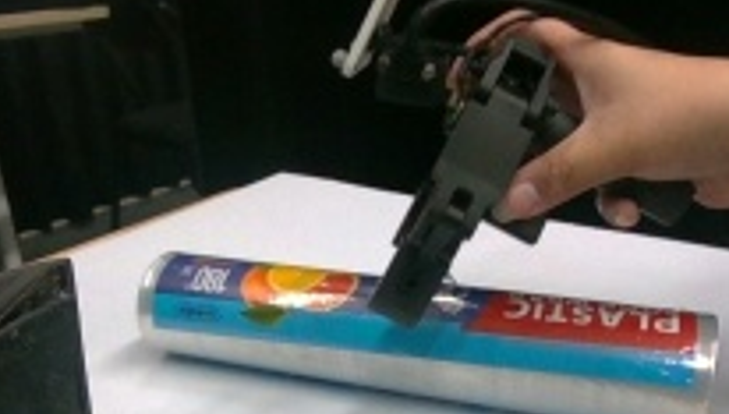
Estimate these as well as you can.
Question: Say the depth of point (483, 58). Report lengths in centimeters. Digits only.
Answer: 33.0

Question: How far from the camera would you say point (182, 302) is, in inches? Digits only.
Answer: 16.8

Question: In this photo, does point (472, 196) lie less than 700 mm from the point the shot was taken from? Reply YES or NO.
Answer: YES

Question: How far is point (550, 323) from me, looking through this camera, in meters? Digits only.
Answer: 0.355

